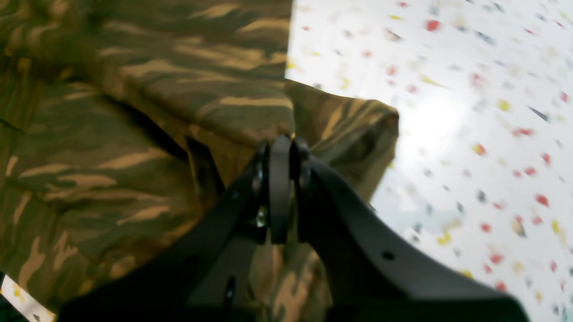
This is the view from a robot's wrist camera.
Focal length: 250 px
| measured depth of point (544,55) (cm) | 21.9 |
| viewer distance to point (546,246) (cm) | 20.2 |
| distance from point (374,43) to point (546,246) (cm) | 22.7 |
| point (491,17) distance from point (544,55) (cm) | 5.9 |
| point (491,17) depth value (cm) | 22.4 |
